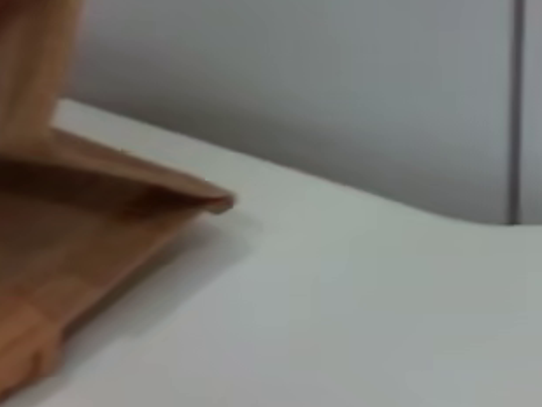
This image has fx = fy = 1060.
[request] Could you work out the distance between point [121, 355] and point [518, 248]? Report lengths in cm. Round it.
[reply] ~16 cm
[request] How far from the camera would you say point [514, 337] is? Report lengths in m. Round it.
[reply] It's about 0.39 m away.
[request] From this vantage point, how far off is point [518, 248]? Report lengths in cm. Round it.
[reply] Approximately 43 cm.
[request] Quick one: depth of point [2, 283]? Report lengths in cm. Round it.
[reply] 42 cm or so.
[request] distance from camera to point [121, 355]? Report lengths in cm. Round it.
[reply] I'd say 40 cm.
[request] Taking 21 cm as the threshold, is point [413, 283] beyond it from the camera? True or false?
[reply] True.
